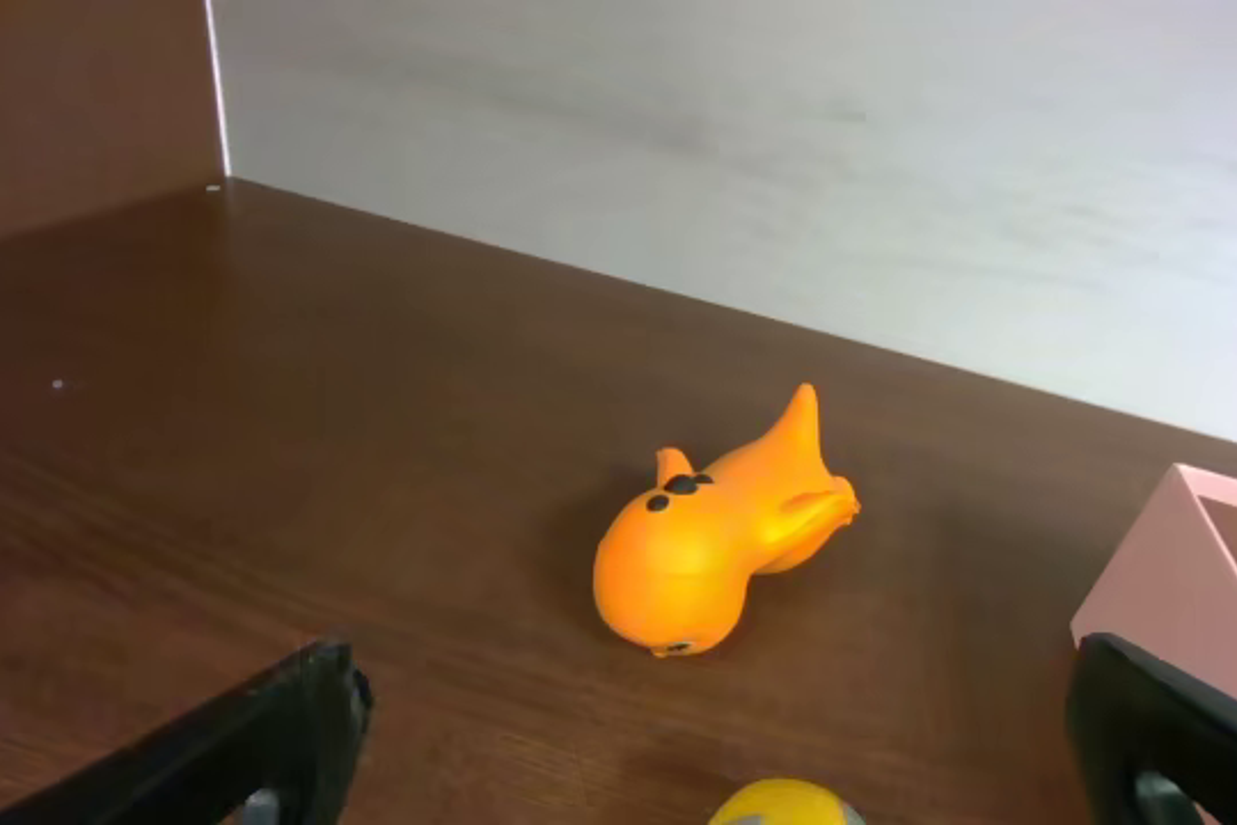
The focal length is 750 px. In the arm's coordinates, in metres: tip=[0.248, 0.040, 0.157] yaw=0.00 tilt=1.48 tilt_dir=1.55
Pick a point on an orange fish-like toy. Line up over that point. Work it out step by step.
Orange fish-like toy: at (711, 539)
Spot straight below the gripper: below the image
Offset right in the image ≈ 0.018 m
Offset up in the image ≈ 0.155 m
Image right, in the arm's axes = (cos(yaw), sin(yaw)) = (cos(0.00), sin(0.00)) = (1.000, 0.000)
Image up, in the arm's axes = (-sin(yaw), cos(yaw)) = (0.000, 1.000)
Move = offset right × image right + offset up × image up = 0.018 × (1.000, 0.000) + 0.155 × (0.000, 1.000) = (0.018, 0.155) m
Target = tip + move = (0.248, 0.040) + (0.018, 0.155) = (0.266, 0.195) m
Distance to move = √(0.018² + 0.155²) = 0.156 m
Lined up before the move (within 0.02 m)? 0.156 ≥ 0.02, so no
